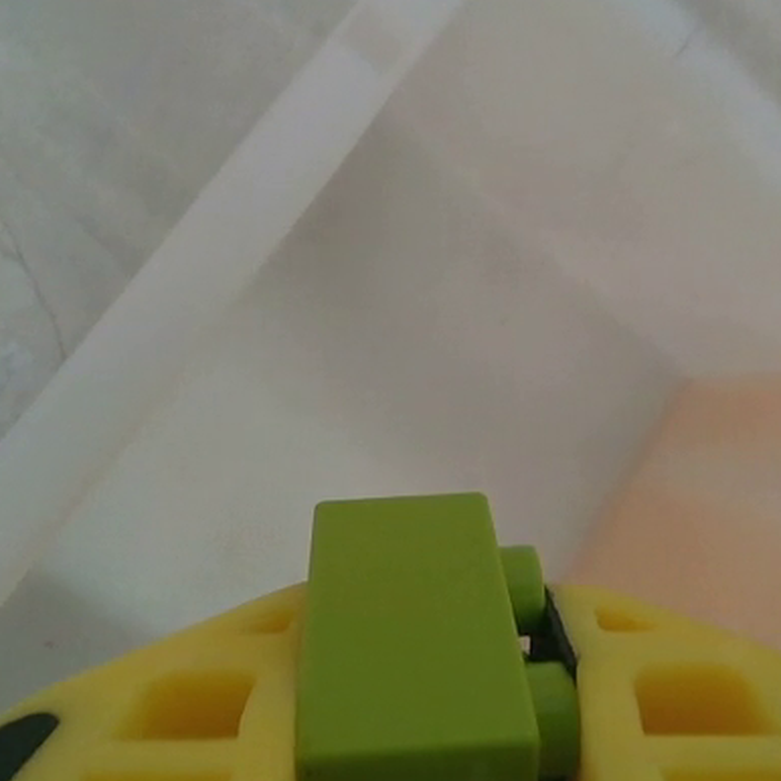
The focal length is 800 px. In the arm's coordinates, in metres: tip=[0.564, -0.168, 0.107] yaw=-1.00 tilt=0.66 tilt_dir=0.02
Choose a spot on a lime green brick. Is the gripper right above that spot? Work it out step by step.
Lime green brick: pixel (417, 719)
Where the gripper would land: (299, 532)
Offset right in the picture ~ -0.012 m, after correcting for the viewing angle (in raw pixels, the point is right of the landing spot)
Offset up in the picture ~ 0.001 m
Picture right, in the arm's axes = (cos(yaw), sin(yaw)) = (cos(-1.00), sin(-1.00)) = (0.540, -0.841)
Picture up, in the arm's axes = (-sin(yaw), cos(yaw)) = (0.841, 0.540)
Move = offset right * picture right + offset up * picture up = -0.012 * (0.540, -0.841) + 0.001 * (0.841, 0.540) = (-0.006, 0.011) m
New position = tip + move = (0.564, -0.168) + (-0.006, 0.011) = (0.558, -0.157) m
Length of the move = sqrt((-0.006)**2 + 0.011**2) = 0.013 m
Lined up (within 0.02 m)? 0.013 < 0.02, so yes
